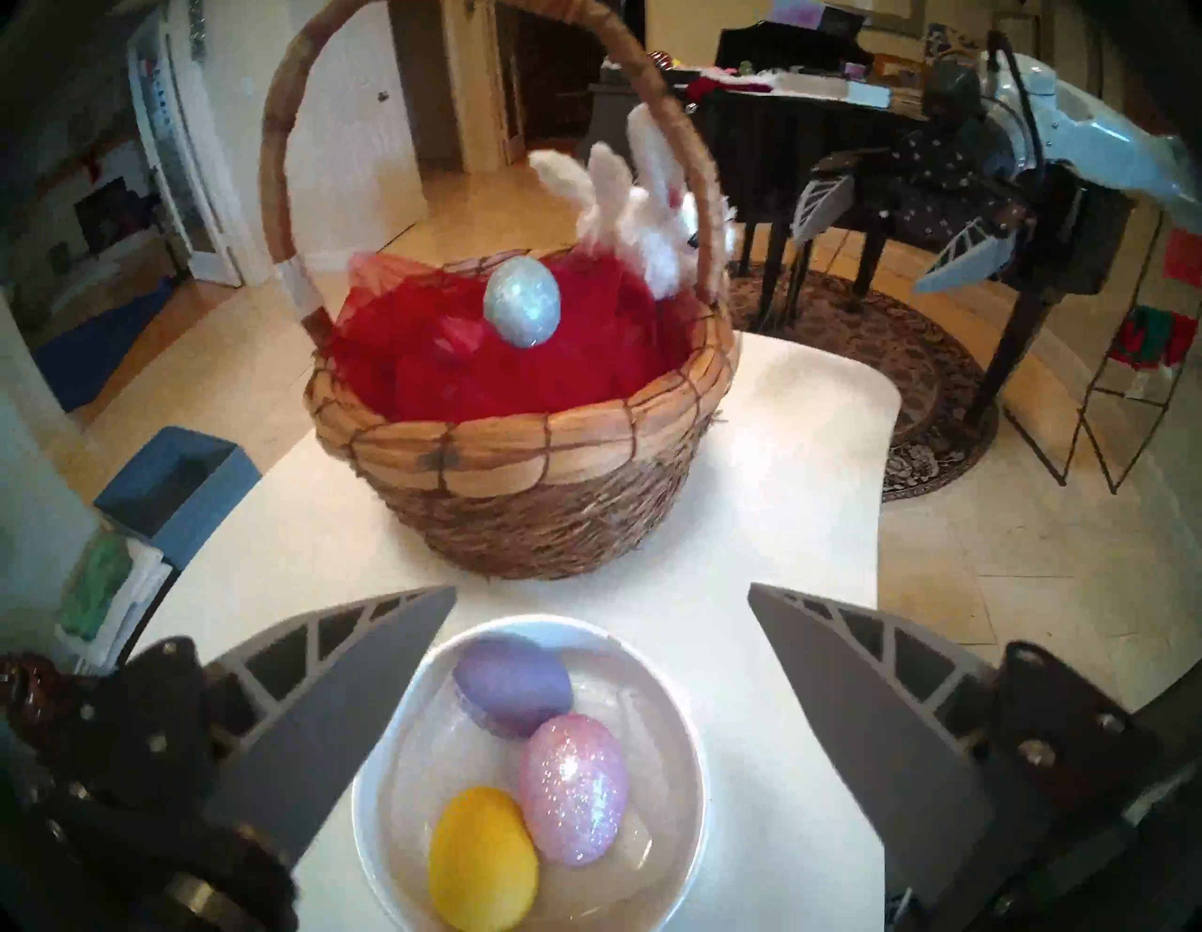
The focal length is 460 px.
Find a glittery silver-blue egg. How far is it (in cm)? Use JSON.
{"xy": [523, 300], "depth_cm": 22.6}
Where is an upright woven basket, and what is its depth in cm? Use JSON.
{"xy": [520, 455], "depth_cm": 17.9}
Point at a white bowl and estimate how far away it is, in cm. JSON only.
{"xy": [683, 749], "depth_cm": 17.2}
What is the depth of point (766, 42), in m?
1.110
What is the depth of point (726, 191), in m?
1.020
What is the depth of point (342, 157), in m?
2.362
